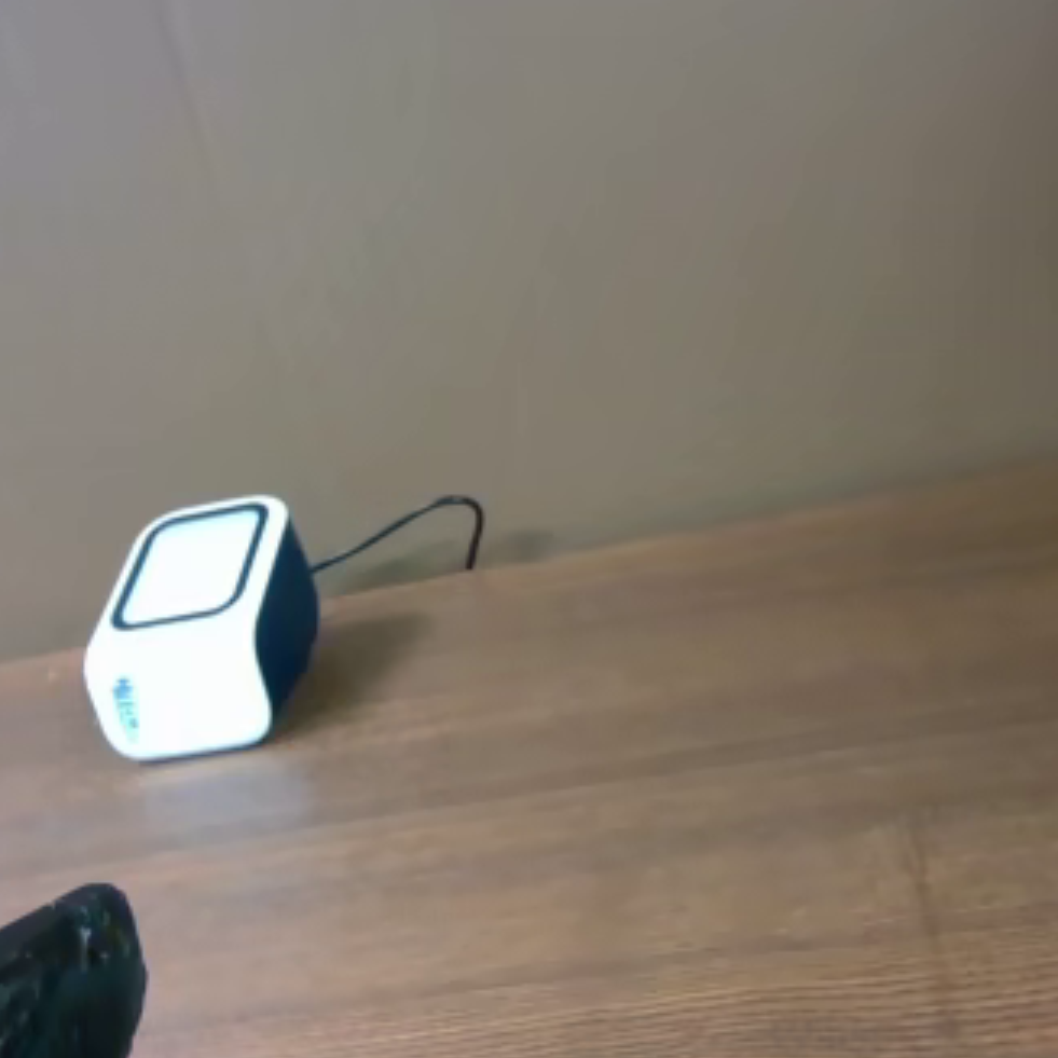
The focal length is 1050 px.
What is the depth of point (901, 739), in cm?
41.5
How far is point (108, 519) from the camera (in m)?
0.640
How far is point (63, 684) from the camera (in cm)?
62.1
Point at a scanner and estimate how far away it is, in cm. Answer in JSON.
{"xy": [202, 632], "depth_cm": 49.7}
